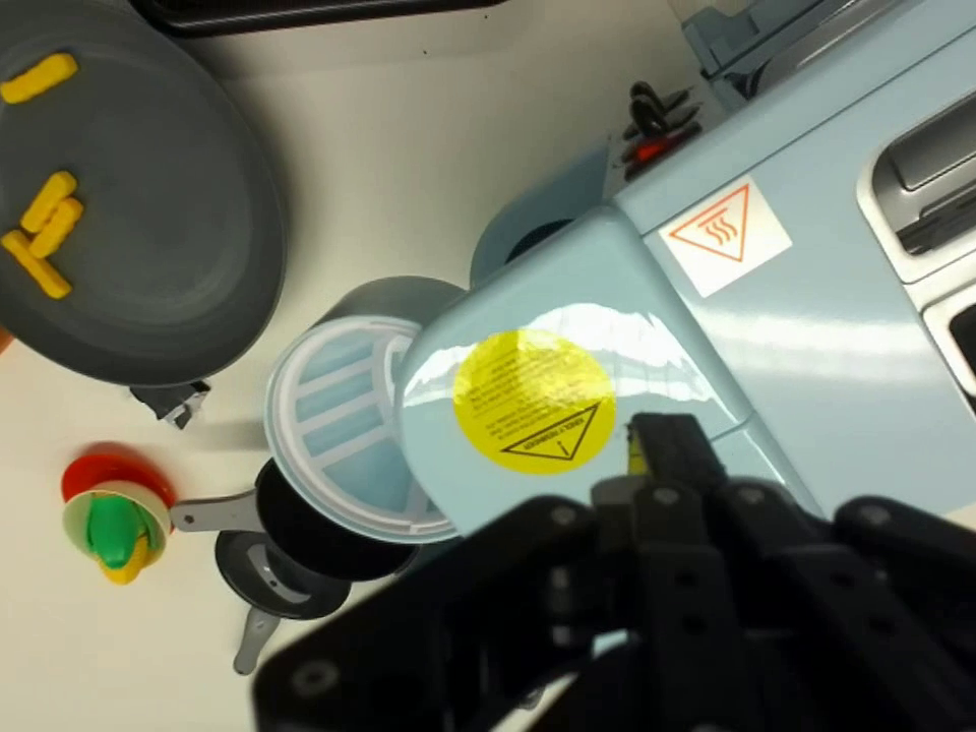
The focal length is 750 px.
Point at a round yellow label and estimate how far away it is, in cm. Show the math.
Location: (532, 387)
Endpoints: (461, 366), (608, 440)
Size in pixels = sqrt((608 - 461)**2 + (440 - 366)**2) = 165 px
True size ~ 6.5 cm
Distance = focal length * true size / size in pixels = 750 * 6.5 / 165 = 29.5 cm
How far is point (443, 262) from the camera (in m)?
0.49
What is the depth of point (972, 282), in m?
0.27
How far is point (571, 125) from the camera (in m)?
0.44
